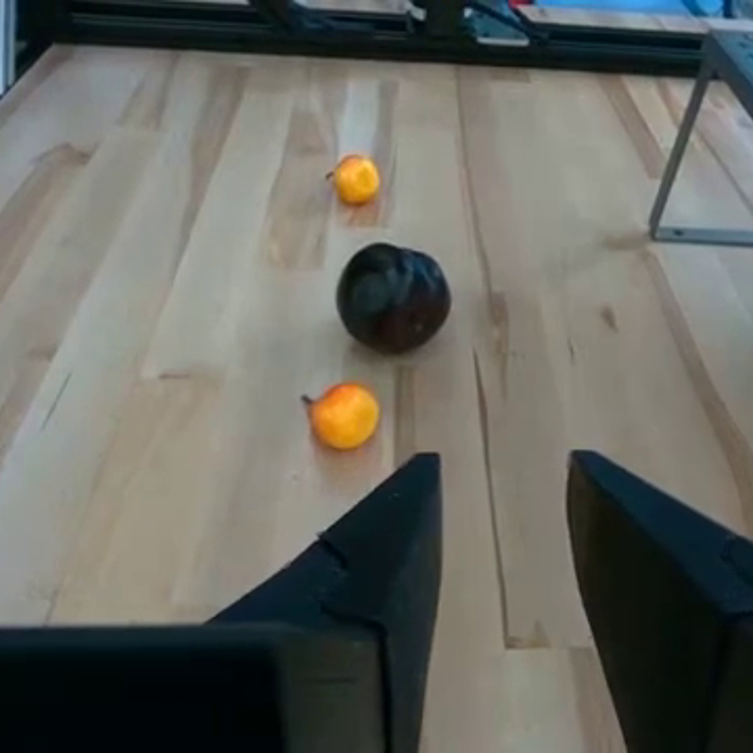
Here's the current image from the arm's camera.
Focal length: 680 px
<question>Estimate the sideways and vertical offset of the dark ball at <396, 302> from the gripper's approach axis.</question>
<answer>left by 0.039 metres; down by 0.029 metres</answer>
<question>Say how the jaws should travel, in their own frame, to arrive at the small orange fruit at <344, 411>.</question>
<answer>left by 0.061 metres; down by 0.070 metres; forward by 0.194 metres</answer>
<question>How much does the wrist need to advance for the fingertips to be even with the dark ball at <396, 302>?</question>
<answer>approximately 0.237 metres</answer>
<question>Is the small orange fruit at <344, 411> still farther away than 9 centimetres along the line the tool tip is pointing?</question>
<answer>yes</answer>
